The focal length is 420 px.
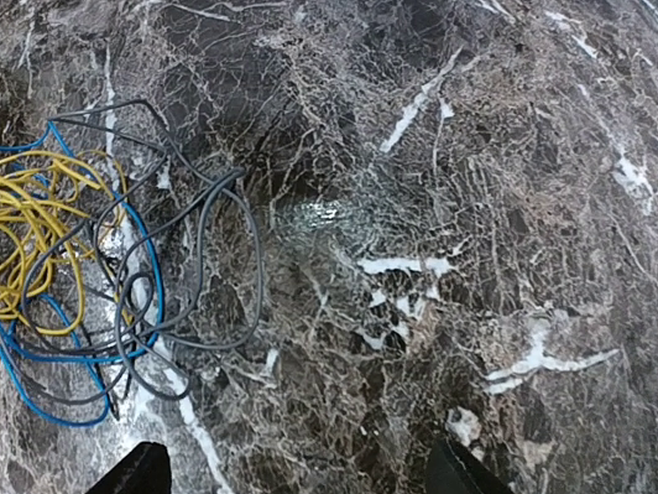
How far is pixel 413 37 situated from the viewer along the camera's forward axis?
21.2 centimetres

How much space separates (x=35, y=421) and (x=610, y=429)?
0.856 ft

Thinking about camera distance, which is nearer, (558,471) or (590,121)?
(558,471)

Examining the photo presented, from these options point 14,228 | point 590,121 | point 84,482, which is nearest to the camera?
point 84,482

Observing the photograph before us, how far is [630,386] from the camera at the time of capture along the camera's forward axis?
6.19 inches

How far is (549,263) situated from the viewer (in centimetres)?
17.5

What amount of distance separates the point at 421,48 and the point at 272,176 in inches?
4.33

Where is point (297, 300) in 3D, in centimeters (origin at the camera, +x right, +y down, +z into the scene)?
(-1.3, 2.1, 16.9)

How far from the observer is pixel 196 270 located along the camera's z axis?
0.563 ft

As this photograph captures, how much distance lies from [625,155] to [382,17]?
0.513 ft

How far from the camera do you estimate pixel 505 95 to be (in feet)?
0.661

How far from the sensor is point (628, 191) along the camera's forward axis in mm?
187

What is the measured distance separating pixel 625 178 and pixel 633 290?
61 mm

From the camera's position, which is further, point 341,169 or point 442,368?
point 341,169

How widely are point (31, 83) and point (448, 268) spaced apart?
261 mm

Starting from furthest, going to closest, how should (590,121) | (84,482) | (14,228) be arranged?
(590,121) > (14,228) > (84,482)

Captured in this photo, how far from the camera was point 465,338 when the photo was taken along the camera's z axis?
16.5 cm

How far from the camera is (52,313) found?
16.4 cm

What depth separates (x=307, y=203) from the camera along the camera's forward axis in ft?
0.594

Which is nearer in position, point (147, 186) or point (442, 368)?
point (442, 368)

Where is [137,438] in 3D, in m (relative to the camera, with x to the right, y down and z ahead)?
(-0.077, 0.079, 0.149)

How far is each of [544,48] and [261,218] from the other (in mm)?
195

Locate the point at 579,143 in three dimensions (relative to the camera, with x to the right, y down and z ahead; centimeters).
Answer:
(13.3, -5.5, 19.4)
